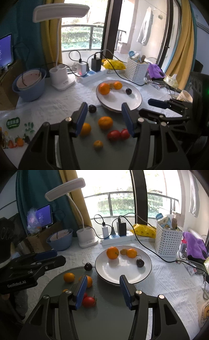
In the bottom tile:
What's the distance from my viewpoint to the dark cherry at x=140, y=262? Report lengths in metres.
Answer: 0.227 m
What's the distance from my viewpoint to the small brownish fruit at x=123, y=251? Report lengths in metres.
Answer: 0.290 m
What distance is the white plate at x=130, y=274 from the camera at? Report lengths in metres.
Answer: 0.222 m
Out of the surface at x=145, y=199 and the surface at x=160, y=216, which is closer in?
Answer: the surface at x=160, y=216
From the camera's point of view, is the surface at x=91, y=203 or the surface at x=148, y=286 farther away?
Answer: the surface at x=91, y=203
